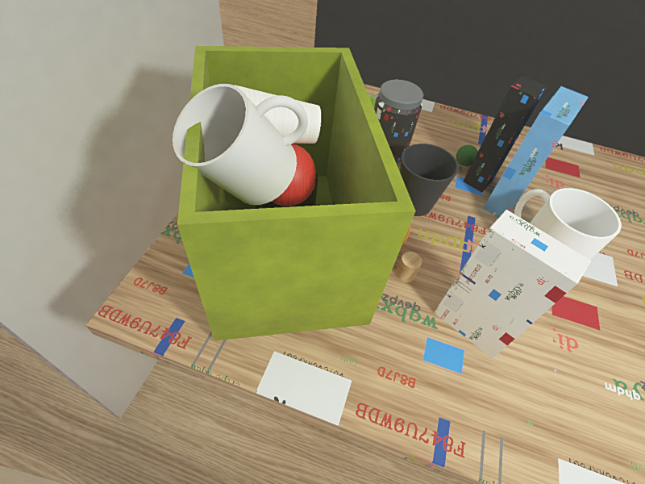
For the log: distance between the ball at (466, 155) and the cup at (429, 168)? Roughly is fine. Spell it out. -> One hundred fourteen millimetres
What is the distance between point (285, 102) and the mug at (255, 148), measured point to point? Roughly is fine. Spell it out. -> Fifty millimetres
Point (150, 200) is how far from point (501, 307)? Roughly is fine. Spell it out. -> Seven hundred forty-seven millimetres
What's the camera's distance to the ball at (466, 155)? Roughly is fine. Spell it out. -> Seven hundred four millimetres
